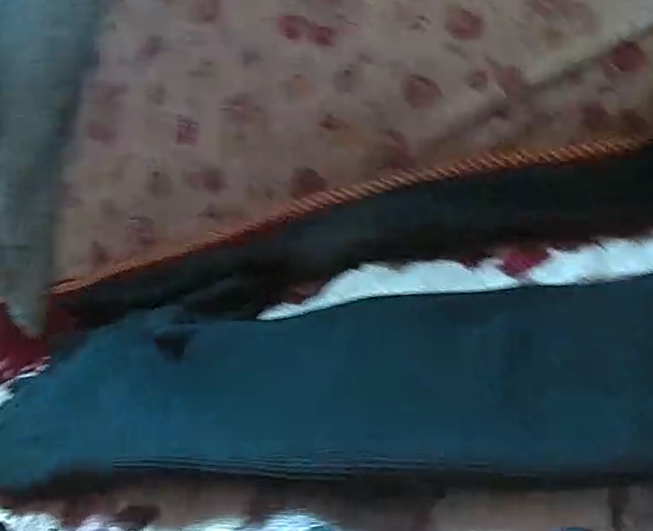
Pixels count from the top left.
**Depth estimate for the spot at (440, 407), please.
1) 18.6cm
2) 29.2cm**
1)

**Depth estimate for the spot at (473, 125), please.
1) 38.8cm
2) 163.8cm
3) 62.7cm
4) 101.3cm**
1)

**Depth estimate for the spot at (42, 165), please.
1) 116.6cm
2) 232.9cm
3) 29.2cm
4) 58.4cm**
4)

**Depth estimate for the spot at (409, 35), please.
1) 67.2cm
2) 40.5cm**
2)

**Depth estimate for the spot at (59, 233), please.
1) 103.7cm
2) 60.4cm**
2)

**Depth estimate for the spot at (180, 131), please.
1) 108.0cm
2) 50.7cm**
2)

